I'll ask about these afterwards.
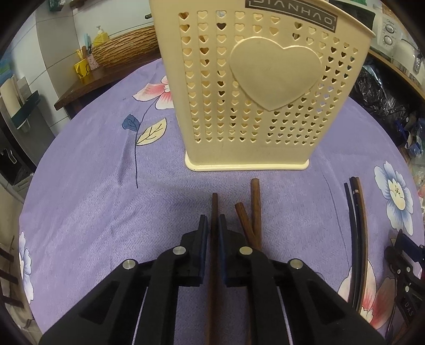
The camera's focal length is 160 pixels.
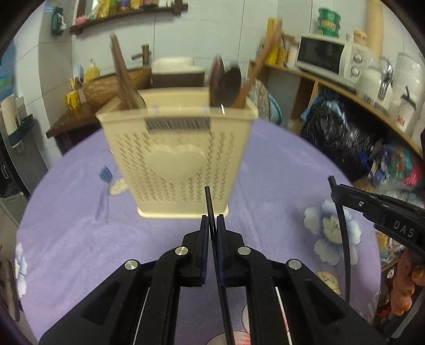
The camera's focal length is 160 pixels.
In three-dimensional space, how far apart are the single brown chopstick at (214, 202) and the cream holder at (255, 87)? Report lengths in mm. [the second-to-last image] Roughly 94 millimetres
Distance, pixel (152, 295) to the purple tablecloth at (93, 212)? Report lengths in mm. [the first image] Roughly 127 millimetres
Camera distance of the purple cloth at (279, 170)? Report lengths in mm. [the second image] Roughly 315 millimetres
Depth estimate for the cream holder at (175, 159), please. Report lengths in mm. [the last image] Roughly 152 millimetres
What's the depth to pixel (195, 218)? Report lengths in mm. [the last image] Roughly 225 millimetres
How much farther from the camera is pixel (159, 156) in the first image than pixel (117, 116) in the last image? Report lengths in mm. 54 millimetres
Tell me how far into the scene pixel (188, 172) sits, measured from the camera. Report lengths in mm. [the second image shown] Roughly 166 millimetres
